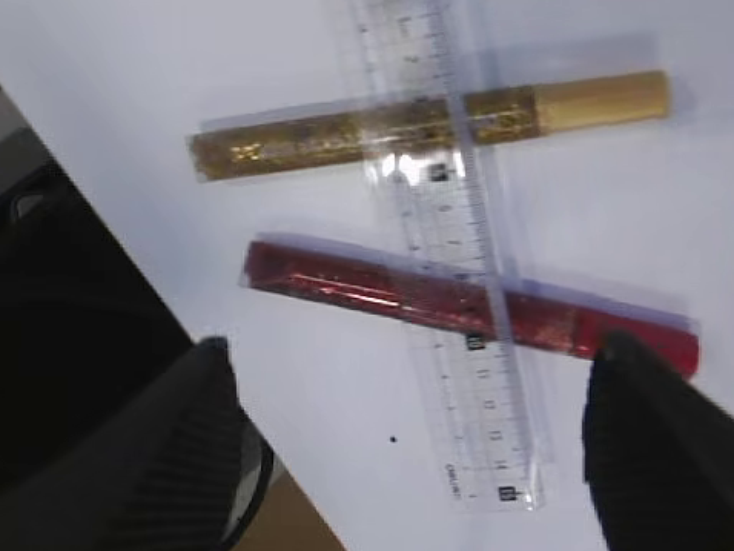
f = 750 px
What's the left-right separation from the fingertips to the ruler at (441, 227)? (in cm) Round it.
1 to the right

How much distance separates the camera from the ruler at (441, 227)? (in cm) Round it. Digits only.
21

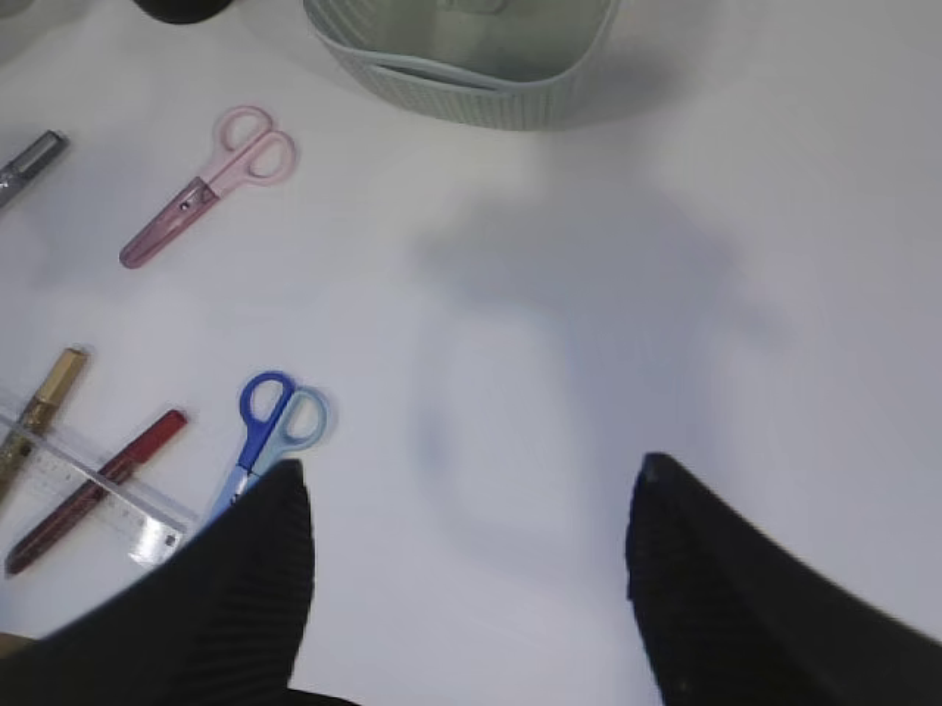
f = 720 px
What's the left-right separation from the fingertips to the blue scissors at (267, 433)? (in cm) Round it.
11 to the left

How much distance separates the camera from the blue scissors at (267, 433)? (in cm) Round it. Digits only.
41

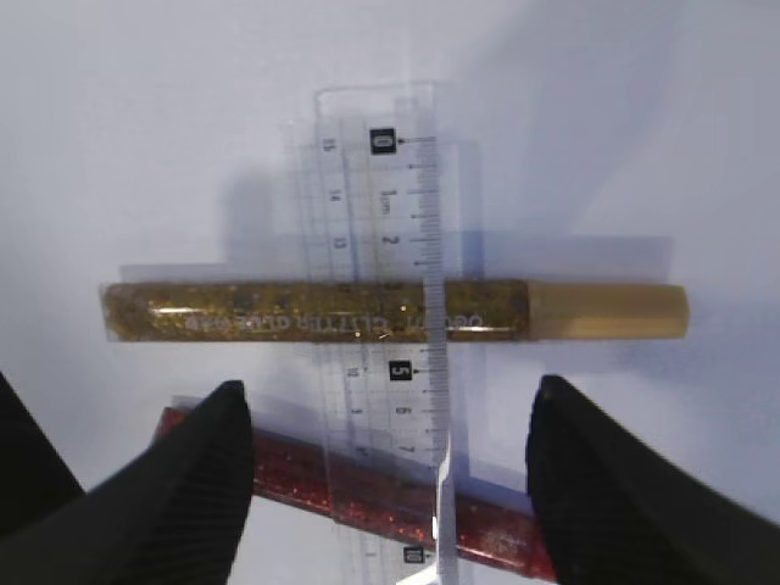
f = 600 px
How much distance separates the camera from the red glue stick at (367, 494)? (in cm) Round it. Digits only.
15

